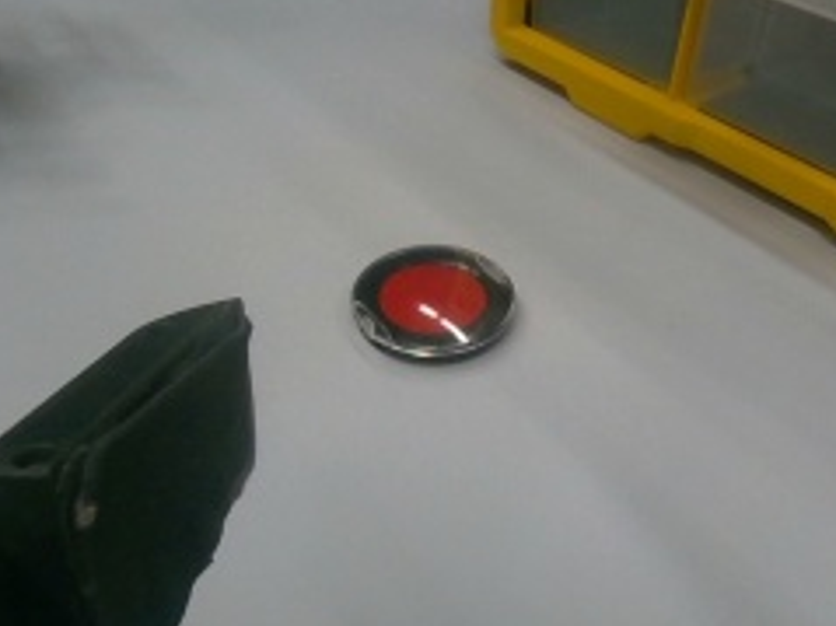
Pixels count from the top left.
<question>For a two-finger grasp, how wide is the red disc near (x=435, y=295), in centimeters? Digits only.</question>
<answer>4.0</answer>
